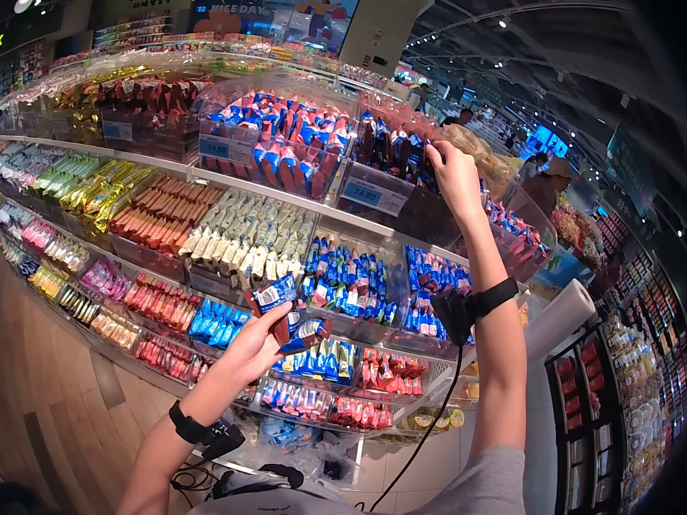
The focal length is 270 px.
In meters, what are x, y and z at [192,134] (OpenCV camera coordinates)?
(-0.260, -0.218, 0.371)

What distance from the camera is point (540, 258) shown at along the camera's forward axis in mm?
463

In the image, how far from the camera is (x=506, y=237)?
1.444 feet

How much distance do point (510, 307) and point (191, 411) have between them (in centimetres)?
40.4

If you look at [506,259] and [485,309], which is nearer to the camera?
[485,309]

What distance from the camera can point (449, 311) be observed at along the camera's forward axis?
29.6 cm

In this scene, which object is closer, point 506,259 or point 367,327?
point 506,259

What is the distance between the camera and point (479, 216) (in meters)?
0.29

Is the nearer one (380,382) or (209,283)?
(209,283)

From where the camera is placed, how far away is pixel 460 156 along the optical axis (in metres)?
0.30

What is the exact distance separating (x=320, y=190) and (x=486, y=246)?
26.1 cm

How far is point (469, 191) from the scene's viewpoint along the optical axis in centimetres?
29.7

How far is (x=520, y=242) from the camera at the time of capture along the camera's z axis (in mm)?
444

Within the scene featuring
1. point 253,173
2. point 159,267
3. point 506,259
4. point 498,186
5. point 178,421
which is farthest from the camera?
point 498,186

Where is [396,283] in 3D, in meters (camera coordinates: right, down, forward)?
(0.153, 0.075, 0.746)

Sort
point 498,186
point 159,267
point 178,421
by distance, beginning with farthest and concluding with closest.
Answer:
point 498,186 → point 159,267 → point 178,421

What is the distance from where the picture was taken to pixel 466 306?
0.28m

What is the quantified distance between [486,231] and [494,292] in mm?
75

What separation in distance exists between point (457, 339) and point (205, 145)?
0.47 metres

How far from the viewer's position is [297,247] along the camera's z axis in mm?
572

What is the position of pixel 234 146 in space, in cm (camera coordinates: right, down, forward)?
(-16.6, -17.4, 35.9)

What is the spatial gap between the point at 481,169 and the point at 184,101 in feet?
2.38

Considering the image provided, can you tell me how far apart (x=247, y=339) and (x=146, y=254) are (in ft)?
1.37
